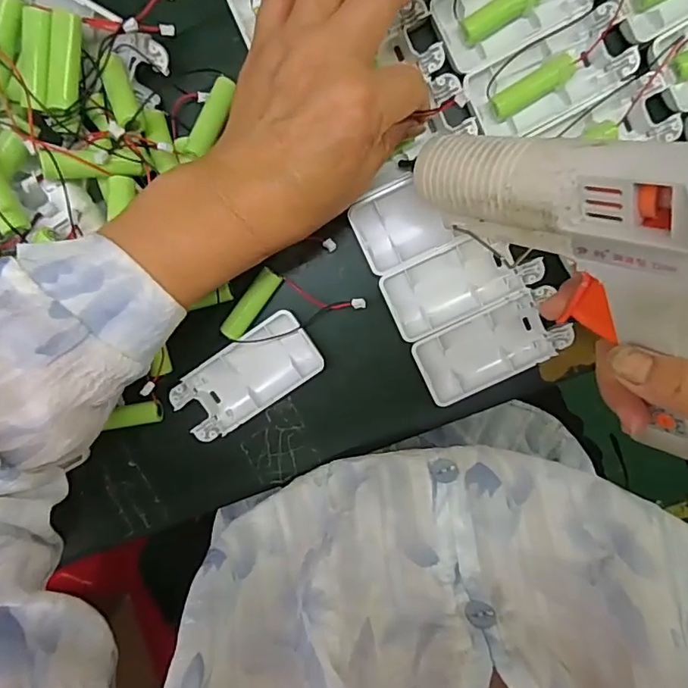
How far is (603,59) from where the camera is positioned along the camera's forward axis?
0.297 metres

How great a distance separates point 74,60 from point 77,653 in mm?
285

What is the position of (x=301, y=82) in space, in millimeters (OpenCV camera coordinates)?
(-19, -117, 230)

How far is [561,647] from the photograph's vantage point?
21.4 centimetres

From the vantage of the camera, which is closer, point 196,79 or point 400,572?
point 400,572

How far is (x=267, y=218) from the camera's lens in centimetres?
24.1

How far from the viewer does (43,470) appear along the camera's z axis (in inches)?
9.68

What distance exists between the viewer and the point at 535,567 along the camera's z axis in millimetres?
240

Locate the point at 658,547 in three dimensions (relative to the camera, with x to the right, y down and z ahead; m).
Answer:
(0.140, 0.090, 0.229)

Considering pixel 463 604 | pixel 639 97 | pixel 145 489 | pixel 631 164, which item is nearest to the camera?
pixel 631 164

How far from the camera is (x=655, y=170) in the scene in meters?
0.182

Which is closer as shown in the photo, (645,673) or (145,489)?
(645,673)

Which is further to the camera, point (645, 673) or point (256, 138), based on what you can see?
point (256, 138)

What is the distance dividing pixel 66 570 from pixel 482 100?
27.46 inches

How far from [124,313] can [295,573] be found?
0.487 feet

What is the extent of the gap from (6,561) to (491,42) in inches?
13.97

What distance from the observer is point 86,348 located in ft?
0.726

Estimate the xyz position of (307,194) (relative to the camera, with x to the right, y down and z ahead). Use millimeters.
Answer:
(-17, -70, 241)

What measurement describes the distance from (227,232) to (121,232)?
1.90 inches

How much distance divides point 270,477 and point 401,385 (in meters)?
0.108

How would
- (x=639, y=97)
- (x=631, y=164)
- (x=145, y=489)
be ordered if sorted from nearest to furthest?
(x=631, y=164) < (x=639, y=97) < (x=145, y=489)

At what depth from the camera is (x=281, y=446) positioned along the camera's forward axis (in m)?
0.345

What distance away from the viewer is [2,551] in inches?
7.98
